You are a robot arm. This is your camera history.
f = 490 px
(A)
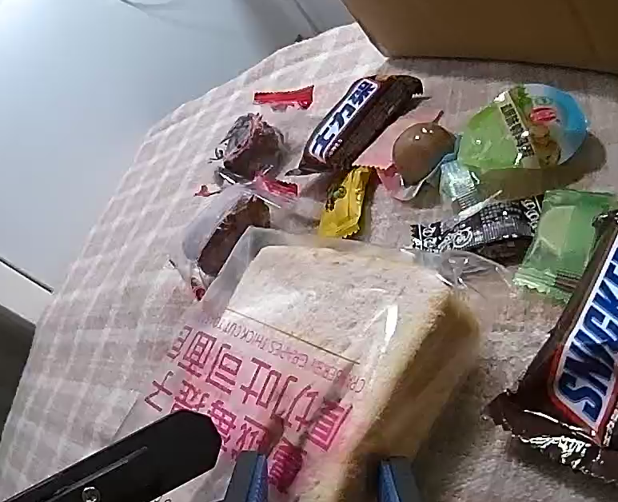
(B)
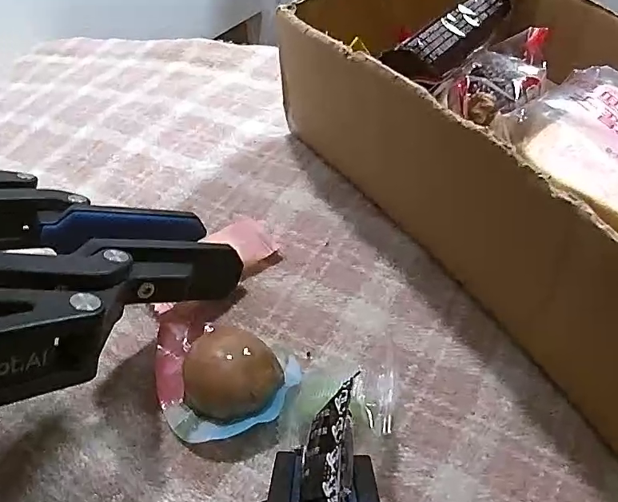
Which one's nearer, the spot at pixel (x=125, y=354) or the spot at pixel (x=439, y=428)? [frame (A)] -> Should be the spot at pixel (x=439, y=428).
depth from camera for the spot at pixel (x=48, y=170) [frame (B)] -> 9.3 inches, roughly.
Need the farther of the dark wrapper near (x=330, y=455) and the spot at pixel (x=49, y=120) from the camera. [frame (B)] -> The spot at pixel (x=49, y=120) is the more distant one.
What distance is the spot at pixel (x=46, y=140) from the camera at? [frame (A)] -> Approximately 18.6 inches.
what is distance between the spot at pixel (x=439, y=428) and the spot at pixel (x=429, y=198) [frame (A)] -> About 3.9 inches, straight-line.
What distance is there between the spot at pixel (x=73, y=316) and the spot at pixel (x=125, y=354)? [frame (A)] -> Approximately 4.9 inches.
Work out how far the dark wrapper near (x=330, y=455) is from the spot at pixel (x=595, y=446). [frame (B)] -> That's roughly 3.2 inches.
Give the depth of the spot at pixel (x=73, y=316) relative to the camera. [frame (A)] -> That's 14.6 inches.
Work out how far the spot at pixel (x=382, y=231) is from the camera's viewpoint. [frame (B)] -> Depth: 7.2 inches.
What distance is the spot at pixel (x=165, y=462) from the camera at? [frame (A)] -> Roughly 4.6 inches.
